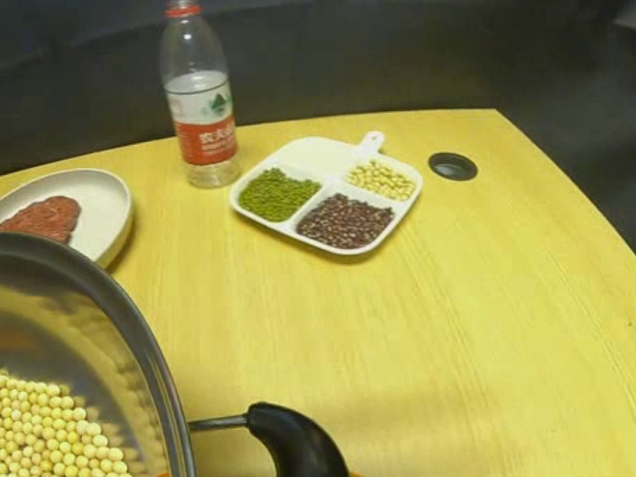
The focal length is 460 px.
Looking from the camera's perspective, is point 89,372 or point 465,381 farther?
point 465,381

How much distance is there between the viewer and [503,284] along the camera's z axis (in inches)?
14.03

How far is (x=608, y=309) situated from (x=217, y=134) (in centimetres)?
41.0

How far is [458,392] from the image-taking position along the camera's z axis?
0.280m

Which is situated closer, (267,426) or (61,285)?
(267,426)

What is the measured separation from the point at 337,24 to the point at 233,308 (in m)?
0.404

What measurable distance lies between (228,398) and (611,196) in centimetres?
69.7

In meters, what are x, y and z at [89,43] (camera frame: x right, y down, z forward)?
(-0.263, -0.285, 0.450)

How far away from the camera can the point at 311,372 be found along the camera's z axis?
30.1 centimetres

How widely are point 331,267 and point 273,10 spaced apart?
355 millimetres

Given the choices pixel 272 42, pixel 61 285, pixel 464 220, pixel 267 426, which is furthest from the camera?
pixel 272 42

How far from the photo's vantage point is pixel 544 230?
0.409 meters

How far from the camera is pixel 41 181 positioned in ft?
1.501

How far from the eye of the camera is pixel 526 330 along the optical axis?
31.9cm

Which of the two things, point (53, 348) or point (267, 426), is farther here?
point (53, 348)

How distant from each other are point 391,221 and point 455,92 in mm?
321

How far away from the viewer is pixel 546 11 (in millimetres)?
476

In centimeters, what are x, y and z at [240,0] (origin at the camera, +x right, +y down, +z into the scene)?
(-7.6, -32.2, 45.1)

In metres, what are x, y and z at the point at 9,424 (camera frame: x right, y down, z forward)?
(-0.147, 0.099, 0.158)

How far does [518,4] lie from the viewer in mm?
473

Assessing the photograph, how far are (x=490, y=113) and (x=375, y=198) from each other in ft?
1.066

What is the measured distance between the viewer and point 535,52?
52.7cm

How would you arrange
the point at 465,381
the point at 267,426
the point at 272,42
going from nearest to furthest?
the point at 267,426, the point at 465,381, the point at 272,42
